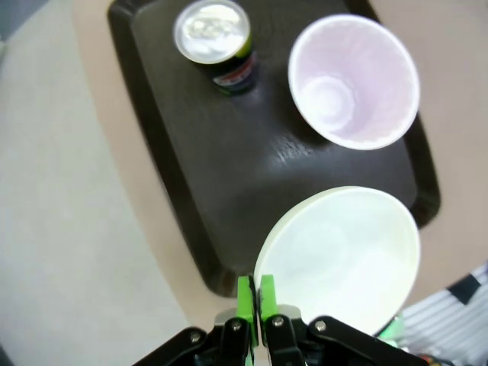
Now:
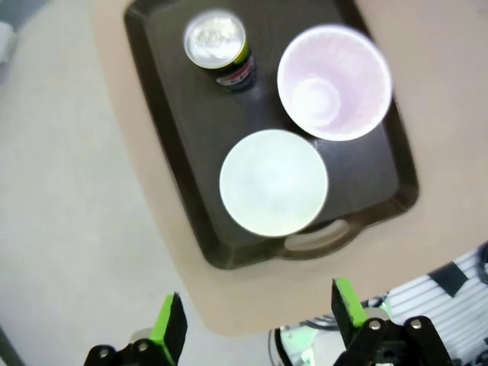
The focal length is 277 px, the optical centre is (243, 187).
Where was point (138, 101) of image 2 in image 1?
[125, 108]
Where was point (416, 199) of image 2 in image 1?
[438, 209]
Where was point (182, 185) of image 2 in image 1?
[177, 203]
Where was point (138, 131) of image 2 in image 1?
[126, 142]
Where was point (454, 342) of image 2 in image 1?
[466, 348]
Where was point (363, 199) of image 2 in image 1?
hidden
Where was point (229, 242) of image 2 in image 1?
[233, 265]
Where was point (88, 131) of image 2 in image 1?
[80, 142]
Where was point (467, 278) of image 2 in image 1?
[480, 284]
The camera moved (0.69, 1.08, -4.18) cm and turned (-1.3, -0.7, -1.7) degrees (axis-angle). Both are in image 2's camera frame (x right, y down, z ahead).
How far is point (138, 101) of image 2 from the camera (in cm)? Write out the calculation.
Same point in image 1: (125, 108)
Lens distortion: too large to triangulate
Depth by eye: about 34.1 cm
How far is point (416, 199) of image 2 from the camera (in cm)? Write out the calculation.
Same point in image 1: (438, 209)
Lens distortion: too large to triangulate
Depth by eye: about 29.6 cm
